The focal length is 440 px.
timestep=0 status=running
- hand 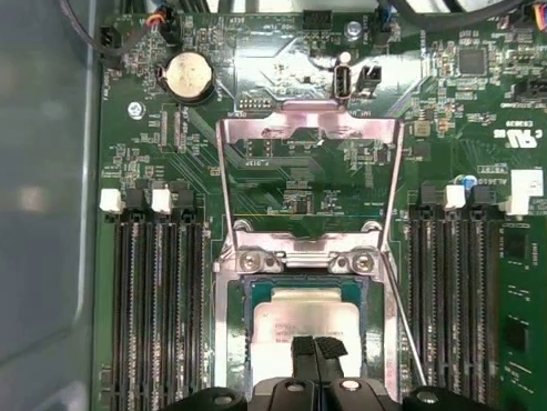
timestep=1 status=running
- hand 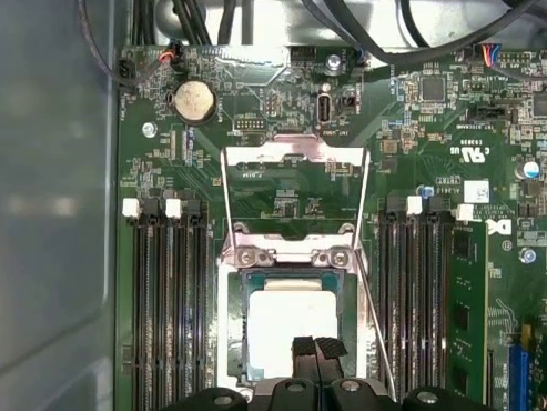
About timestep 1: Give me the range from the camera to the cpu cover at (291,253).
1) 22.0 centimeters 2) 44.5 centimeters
1
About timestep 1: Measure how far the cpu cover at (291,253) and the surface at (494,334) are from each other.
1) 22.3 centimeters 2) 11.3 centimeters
2
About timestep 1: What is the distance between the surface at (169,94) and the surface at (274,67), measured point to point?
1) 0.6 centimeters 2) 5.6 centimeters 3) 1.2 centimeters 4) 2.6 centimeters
2
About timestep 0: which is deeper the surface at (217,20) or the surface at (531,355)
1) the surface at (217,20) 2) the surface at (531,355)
1
